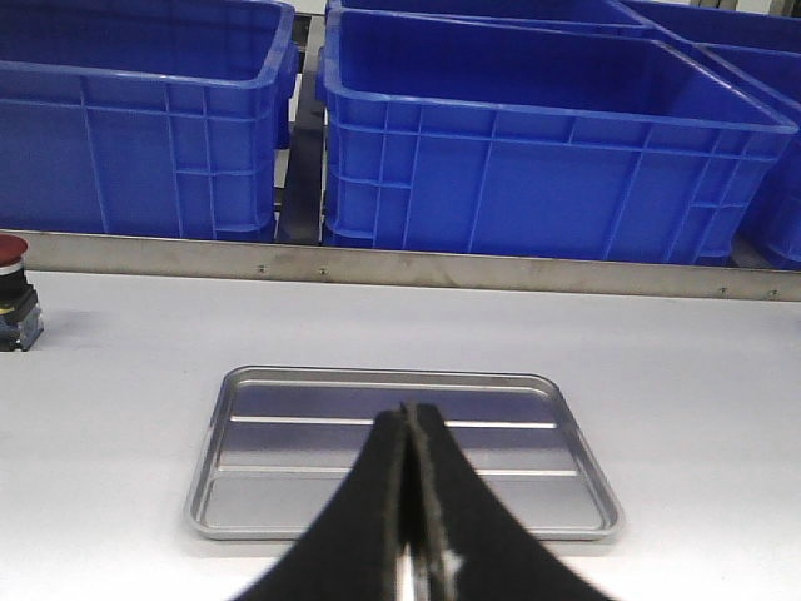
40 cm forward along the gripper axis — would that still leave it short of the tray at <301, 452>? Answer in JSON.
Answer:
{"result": false}
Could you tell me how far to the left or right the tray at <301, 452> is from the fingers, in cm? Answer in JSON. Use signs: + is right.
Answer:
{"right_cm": -6.2}
